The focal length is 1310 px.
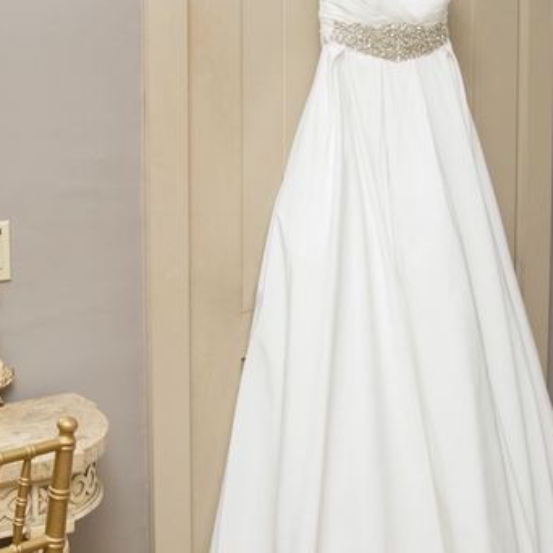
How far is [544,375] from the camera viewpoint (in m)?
3.30

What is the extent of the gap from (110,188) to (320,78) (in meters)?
0.50

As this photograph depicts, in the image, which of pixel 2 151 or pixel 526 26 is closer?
pixel 2 151

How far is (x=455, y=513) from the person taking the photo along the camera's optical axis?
2711 mm

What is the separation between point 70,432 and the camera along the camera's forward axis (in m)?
1.97

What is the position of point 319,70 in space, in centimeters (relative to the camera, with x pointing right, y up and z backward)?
(9, 43, -274)

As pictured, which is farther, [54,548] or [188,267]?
[188,267]

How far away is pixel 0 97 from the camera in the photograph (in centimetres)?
241

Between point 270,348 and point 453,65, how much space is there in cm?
74

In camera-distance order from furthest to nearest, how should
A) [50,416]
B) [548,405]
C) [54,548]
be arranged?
1. [548,405]
2. [50,416]
3. [54,548]

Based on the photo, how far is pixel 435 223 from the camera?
2761 millimetres

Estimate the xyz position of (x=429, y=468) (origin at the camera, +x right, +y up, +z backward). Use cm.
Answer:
(30, -38, -268)

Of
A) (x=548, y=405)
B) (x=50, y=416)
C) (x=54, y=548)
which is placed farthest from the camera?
(x=548, y=405)

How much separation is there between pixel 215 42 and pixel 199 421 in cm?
78

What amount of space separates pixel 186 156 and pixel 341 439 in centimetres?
64

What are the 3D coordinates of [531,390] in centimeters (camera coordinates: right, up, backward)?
(54, -24, -290)

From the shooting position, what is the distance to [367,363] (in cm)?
267

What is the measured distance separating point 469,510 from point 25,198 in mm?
1083

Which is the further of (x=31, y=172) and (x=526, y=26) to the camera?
(x=526, y=26)

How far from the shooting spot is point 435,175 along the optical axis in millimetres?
2765

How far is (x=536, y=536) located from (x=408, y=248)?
666mm

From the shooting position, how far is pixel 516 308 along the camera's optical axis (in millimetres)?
2929

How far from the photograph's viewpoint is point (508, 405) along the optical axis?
2838mm
